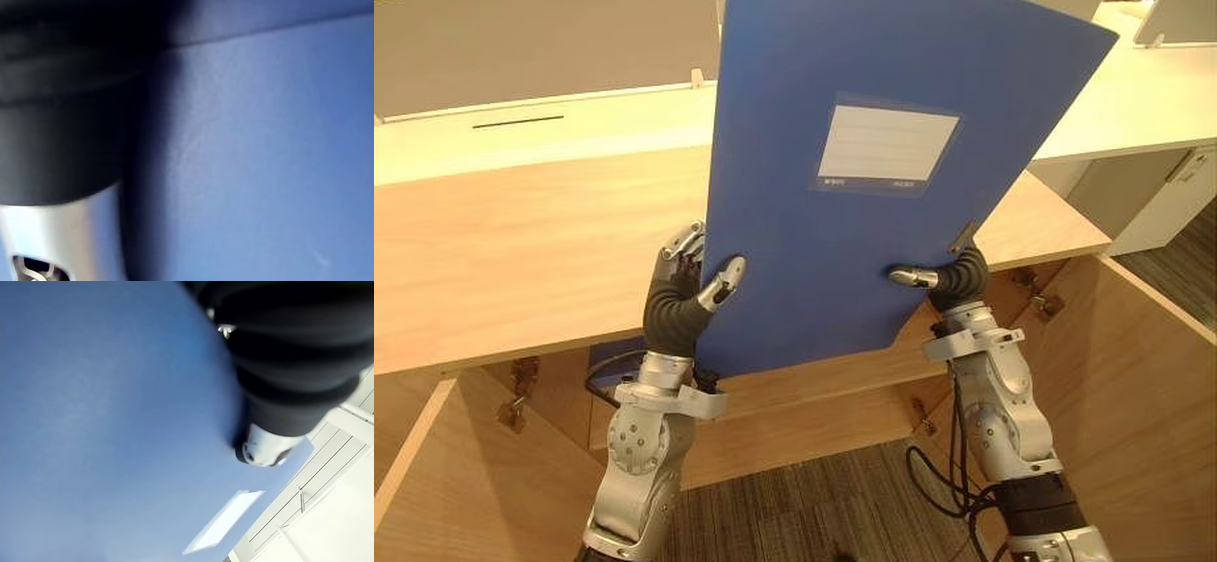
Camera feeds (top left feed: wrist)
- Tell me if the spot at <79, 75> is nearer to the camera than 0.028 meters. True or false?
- False
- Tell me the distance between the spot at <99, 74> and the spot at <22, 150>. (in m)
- Approximately 0.031 meters
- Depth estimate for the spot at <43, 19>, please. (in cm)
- Approximately 6.4 centimeters
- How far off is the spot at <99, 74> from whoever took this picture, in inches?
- Approximately 2.8 inches
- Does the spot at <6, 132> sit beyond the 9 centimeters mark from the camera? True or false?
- False
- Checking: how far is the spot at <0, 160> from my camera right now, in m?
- Approximately 0.075 meters
